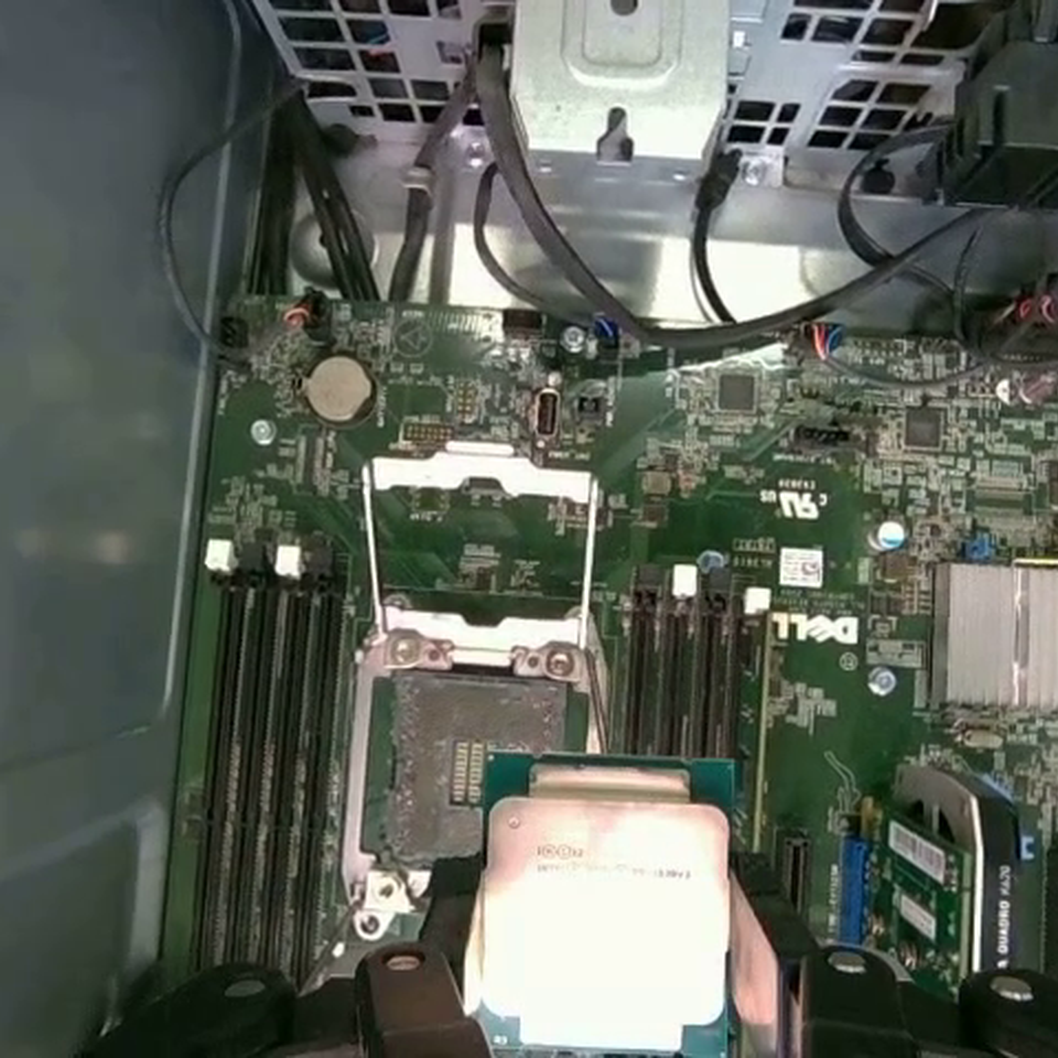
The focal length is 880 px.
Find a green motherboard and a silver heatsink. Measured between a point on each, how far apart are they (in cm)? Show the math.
Green motherboard: at (772, 527), depth ≈ 26.8 cm
Silver heatsink: at (1017, 627), depth ≈ 25.6 cm
Gap across the image ≈ 7.6 cm
Depth gap = 26.8 - 25.6 = 1.2 cm
Distance = √(gap across the image² + depth gap²) = √(7.6² + 1.2²) = 7.7 cm
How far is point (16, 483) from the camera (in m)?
0.182
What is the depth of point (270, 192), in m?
0.292
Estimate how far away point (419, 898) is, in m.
0.257
